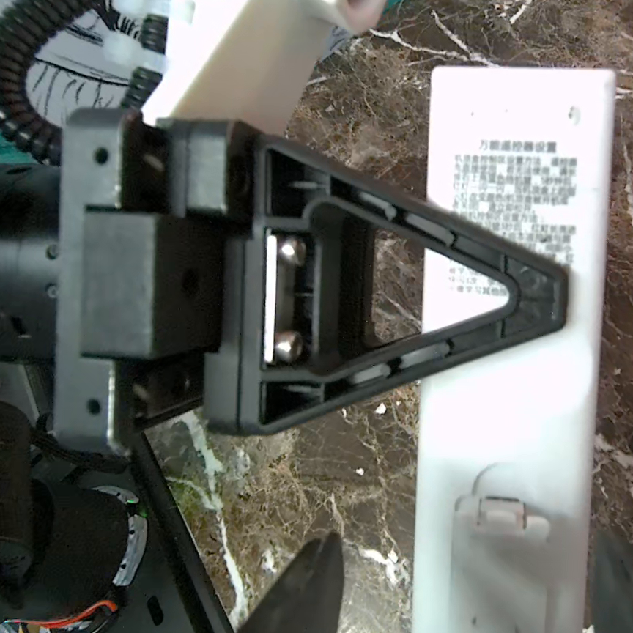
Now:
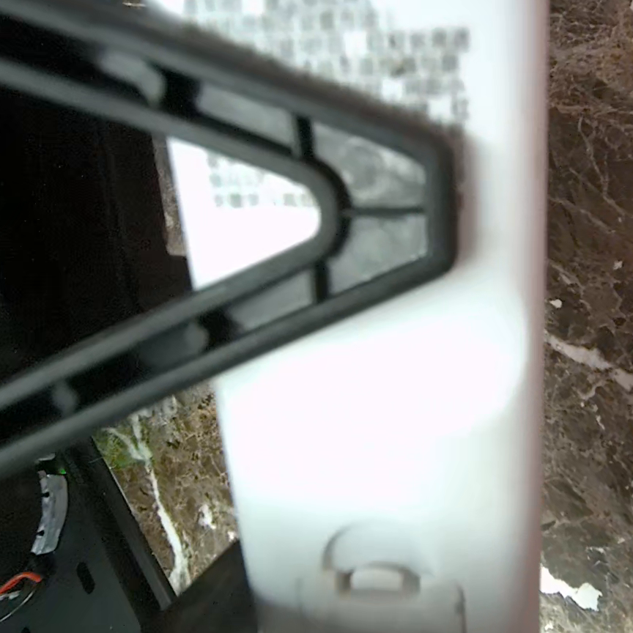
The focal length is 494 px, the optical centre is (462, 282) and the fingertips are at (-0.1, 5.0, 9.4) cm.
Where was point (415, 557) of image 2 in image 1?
[524, 491]
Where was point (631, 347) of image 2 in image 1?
[627, 434]
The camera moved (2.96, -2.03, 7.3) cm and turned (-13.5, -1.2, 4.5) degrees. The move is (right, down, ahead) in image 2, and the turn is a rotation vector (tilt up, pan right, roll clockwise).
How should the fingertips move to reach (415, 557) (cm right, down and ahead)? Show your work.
Same point in image 1: (524, 491)
Lens distortion: small
With the camera's turn undone = (524, 491) rotated by (13.5, 1.2, -4.5) degrees = (541, 359)
Disparity in y = 359 - 557 = -198 px
Pixels from centre = 359 - 282 = 77 px
Depth = (focal length * move down - pixels from centre * move ahead) / disparity = (494 * (-2.03) - 77 * 7.3) / (-198) = (-1002.82 - 562.1) / (-198) = -1564.92 / (-198) = 7.9 cm
Right of the camera ≈ -0.7 cm
Down from the camera ≈ 4.1 cm
Offset = (right, down, depth) - fingertips = (-0.7, 4.1, 7.9) - (-0.1, 5.0, 9.4) = (-0.6, -0.9, -1.5) cm
Between the fingers? maybe
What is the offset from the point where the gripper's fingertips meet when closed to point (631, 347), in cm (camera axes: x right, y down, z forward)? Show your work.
Same point in image 1: (627, 434)
Lens distortion: small, but non-square pixels can throw off triangulation
Depth ≈ 21.0 cm
Right of the camera ≈ 7.2 cm
Down from the camera ≈ 2.6 cm
Offset = (right, down, depth) - fingertips = (7.2, 2.6, 21.0) - (-0.1, 5.0, 9.4) = (7.3, -2.4, 11.6) cm
Between the fingers? no
